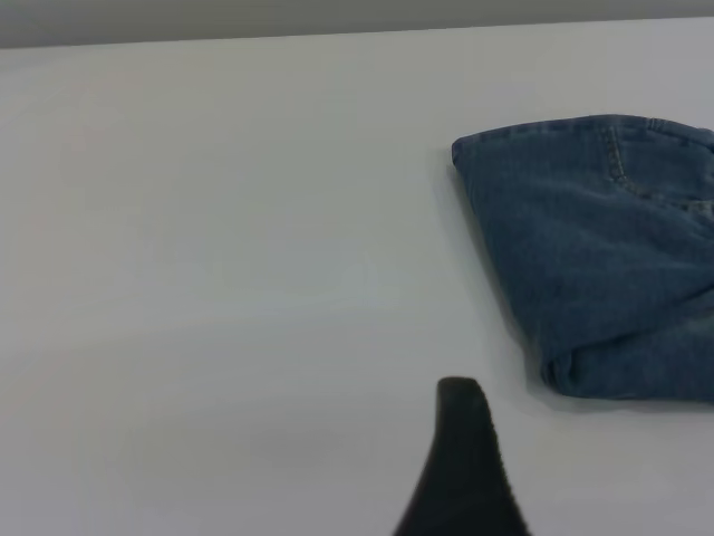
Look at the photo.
Nearer to camera: point (350, 188), or point (54, 344)? Point (54, 344).
From this vantage point, how far off is point (457, 307)? 51.9 cm.
i need the depth for point (51, 362) 47.7 cm.
Which is farther away in this picture, point (498, 38) or point (423, 430)? Point (498, 38).
depth of point (41, 479) 43.0 cm.
how far is point (54, 344) from point (350, 188) in real life 26.0 cm.
